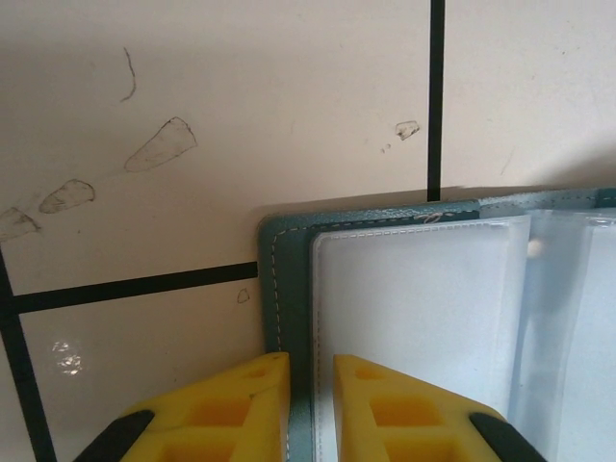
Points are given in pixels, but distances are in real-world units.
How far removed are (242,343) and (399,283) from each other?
0.042 metres

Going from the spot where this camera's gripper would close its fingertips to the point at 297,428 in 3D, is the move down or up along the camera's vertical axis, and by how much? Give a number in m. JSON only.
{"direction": "down", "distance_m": 0.017}

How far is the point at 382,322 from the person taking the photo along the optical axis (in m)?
0.096

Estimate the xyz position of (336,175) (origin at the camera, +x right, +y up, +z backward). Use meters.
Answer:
(0.007, 0.014, -0.091)

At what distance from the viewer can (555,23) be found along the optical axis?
0.099 meters

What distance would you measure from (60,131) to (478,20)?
98 mm

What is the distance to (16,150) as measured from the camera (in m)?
0.071

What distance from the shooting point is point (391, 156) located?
9.4 cm

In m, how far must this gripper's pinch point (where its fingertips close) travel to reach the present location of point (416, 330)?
0.029

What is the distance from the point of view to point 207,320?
90 millimetres

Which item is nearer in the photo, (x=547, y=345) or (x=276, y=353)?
(x=276, y=353)

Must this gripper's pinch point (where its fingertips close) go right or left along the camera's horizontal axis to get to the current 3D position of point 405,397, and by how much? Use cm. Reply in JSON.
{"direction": "right", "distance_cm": 1.7}

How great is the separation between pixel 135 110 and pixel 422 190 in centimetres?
6.9

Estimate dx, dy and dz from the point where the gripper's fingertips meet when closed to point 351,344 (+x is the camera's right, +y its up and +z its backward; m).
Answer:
(0.010, 0.006, -0.002)

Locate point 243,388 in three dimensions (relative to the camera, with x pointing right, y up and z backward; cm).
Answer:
(-1.2, -2.9, -7.2)

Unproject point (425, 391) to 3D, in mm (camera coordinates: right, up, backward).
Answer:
(22, -29, -70)

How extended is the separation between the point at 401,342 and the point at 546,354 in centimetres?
4.8

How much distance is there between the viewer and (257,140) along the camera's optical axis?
0.275 ft

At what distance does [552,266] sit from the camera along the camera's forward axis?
0.348 ft

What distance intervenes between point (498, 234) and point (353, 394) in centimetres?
5.9

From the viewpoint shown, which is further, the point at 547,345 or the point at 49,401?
the point at 547,345

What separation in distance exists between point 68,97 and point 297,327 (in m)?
0.069

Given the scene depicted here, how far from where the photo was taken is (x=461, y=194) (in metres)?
0.102

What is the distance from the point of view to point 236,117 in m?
0.081

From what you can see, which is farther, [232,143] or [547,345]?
[547,345]
